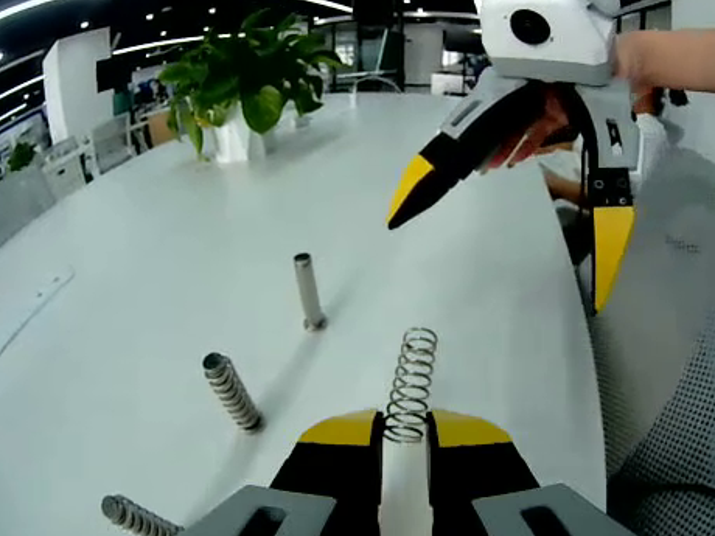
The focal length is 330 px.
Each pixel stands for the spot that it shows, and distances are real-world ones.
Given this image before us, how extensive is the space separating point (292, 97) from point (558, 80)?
0.562m

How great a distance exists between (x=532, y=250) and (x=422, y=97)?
1.382m

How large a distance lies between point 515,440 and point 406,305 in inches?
5.17

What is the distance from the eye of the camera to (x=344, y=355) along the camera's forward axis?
214 mm

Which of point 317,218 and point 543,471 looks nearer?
point 543,471

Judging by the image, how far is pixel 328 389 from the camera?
7.61 inches

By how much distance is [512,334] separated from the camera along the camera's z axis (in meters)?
0.215

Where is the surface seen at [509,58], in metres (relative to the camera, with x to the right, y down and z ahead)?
(0.085, -0.124, 0.149)

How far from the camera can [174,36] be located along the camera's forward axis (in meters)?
4.171

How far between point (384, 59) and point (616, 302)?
1790mm

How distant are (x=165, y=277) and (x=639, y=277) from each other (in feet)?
1.420

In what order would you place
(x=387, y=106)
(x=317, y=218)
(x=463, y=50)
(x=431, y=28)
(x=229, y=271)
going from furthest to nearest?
(x=431, y=28), (x=463, y=50), (x=387, y=106), (x=317, y=218), (x=229, y=271)

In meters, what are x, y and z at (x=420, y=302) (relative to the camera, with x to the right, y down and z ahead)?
(0.049, 0.027, 0.252)

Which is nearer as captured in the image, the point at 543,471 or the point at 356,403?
the point at 543,471

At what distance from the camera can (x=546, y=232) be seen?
1.080ft

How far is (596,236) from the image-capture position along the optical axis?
0.145m

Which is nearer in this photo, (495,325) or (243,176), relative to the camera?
(495,325)

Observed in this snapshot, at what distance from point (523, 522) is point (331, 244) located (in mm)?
301

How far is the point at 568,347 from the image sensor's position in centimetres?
19.7

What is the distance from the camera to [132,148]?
2455 millimetres

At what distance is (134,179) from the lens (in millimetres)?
653

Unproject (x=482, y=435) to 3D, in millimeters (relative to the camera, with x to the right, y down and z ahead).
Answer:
(36, 50, 83)

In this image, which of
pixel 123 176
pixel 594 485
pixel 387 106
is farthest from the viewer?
pixel 387 106
